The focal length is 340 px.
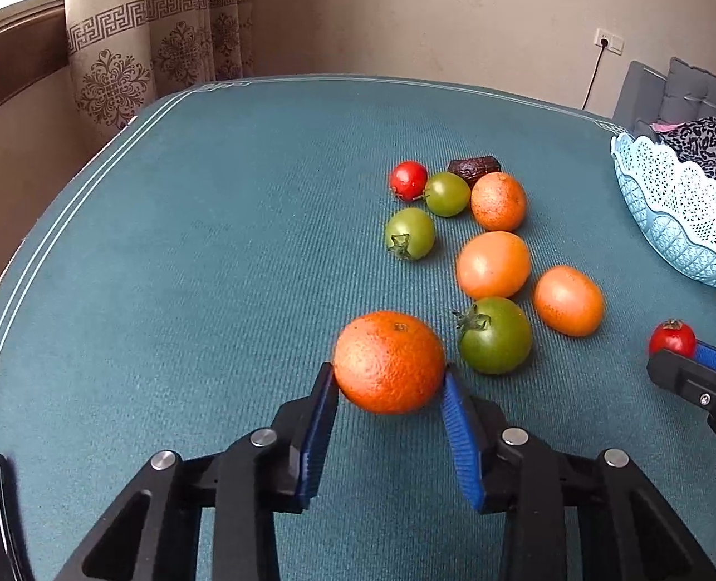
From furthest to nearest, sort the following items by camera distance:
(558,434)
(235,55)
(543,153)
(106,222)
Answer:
1. (235,55)
2. (543,153)
3. (106,222)
4. (558,434)

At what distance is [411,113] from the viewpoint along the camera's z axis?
0.34 meters

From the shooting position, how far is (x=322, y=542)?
0.10 meters

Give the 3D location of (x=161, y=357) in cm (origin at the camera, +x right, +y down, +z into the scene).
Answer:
(-9.9, 3.3, 14.9)

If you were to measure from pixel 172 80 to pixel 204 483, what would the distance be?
76.2 centimetres

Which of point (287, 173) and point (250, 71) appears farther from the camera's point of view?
point (250, 71)

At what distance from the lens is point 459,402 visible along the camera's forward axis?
92 mm

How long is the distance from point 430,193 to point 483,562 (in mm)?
208

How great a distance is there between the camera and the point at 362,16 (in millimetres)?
1017

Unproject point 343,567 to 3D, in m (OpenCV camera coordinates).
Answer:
(-0.008, 0.105, 0.099)

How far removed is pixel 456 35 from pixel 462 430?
1491mm

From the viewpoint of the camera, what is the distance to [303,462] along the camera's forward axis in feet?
0.23

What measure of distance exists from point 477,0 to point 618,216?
1293mm

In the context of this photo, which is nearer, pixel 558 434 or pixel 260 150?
pixel 558 434

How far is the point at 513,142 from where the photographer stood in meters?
0.32

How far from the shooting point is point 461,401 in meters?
0.09

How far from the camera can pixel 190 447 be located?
0.407 ft
